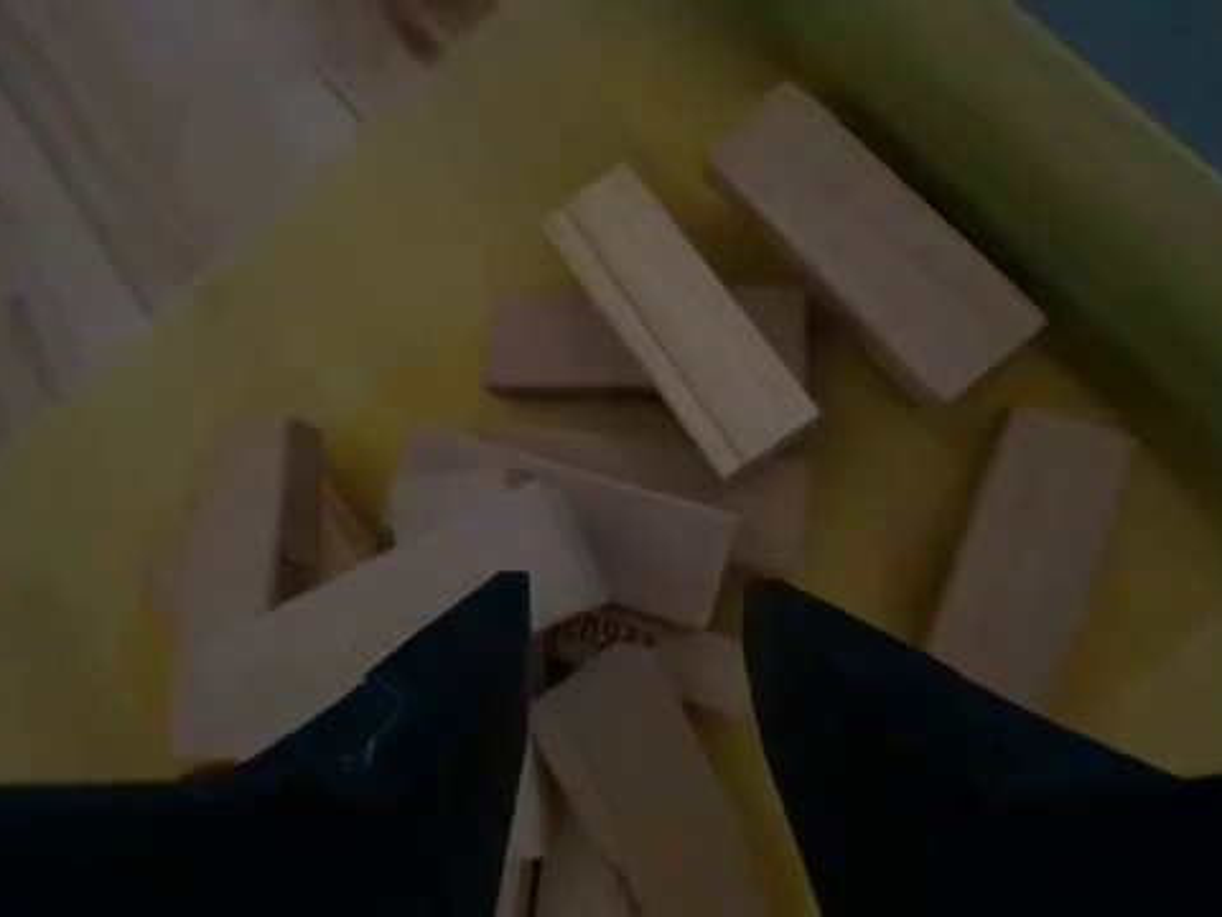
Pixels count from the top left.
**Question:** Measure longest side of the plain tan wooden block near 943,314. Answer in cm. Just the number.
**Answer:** 7.4

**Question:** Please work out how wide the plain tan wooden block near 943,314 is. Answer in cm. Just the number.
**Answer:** 3.0

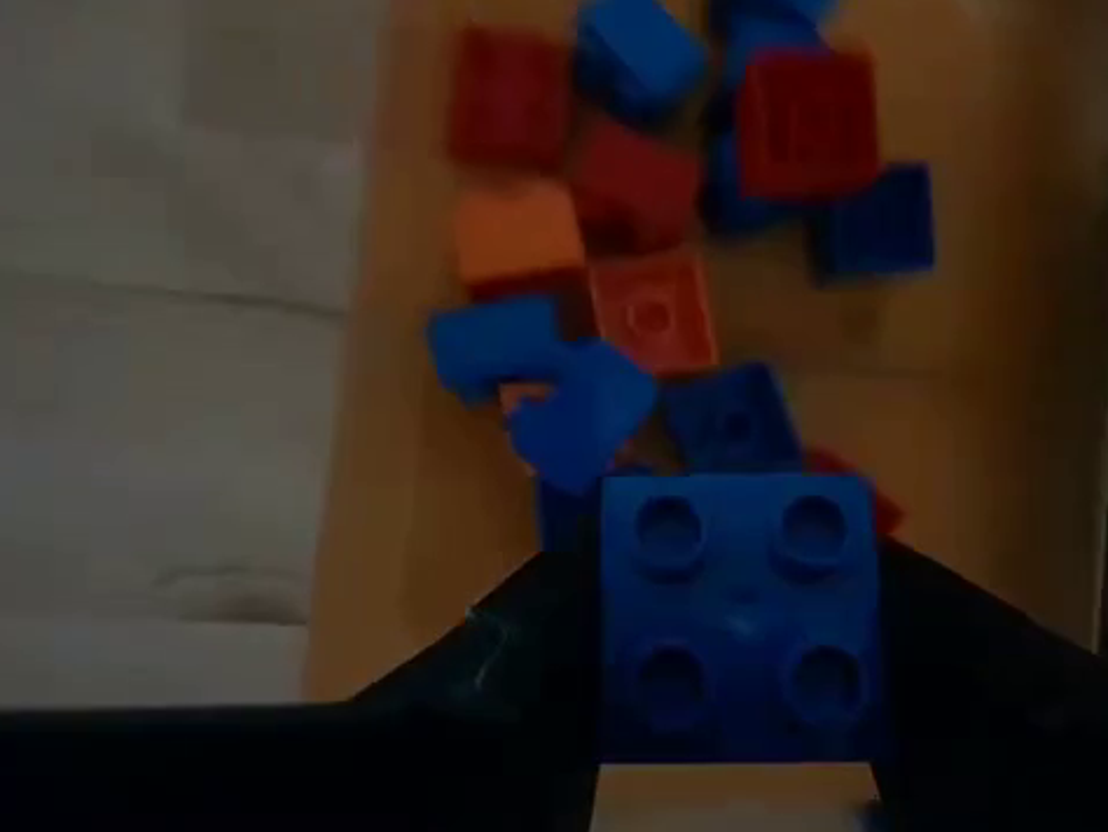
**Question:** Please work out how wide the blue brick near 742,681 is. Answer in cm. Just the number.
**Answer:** 3.0

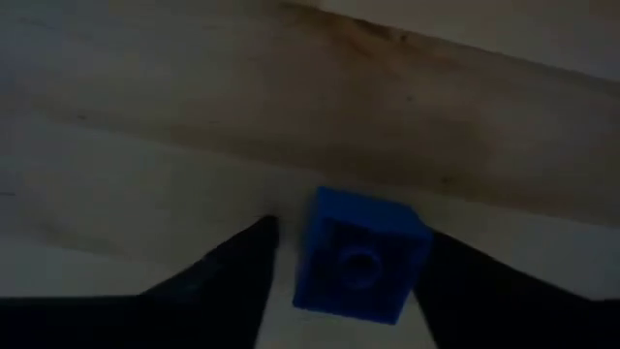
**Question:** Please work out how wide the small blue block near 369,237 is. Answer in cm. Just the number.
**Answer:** 3.2

